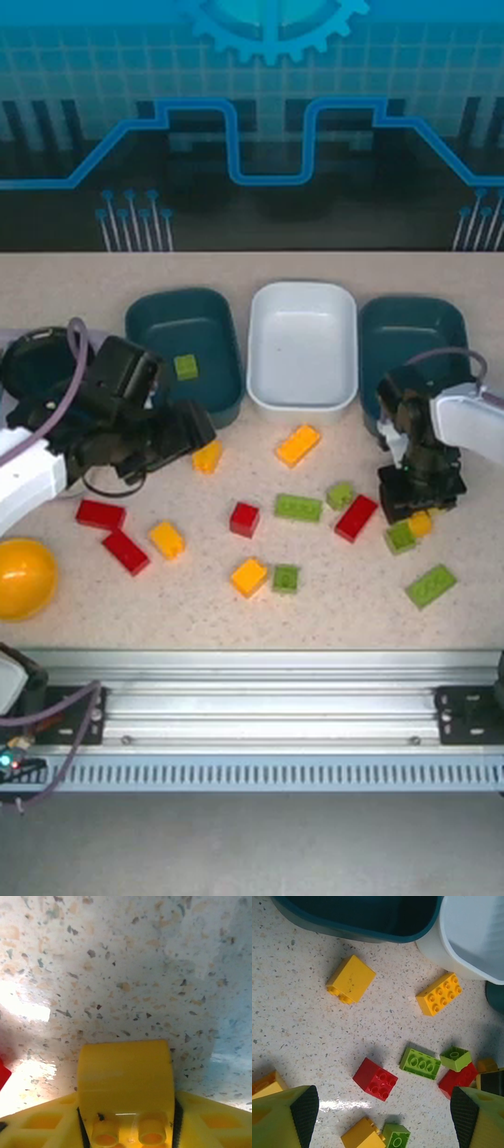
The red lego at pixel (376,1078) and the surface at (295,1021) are 10.6 cm apart.
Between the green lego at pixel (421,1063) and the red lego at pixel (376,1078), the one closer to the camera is the red lego.
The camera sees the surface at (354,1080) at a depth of 24.9 cm.
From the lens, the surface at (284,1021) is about 21.1 cm away.
